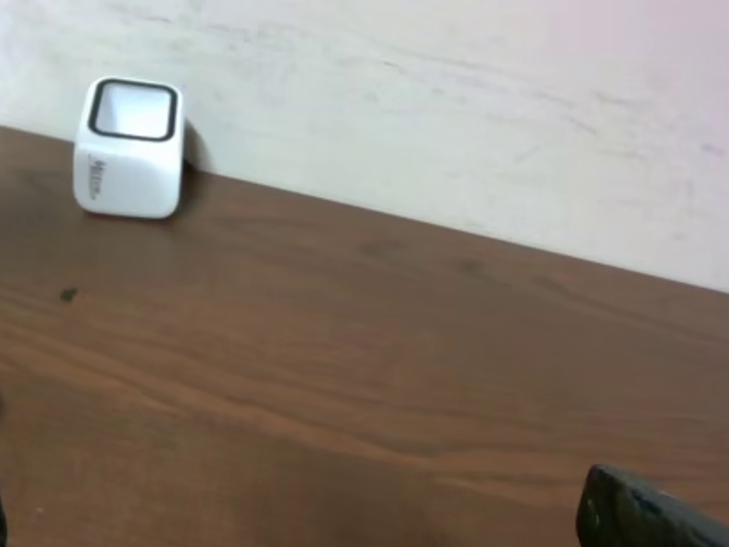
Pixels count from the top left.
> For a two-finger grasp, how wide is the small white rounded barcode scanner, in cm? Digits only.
8.4
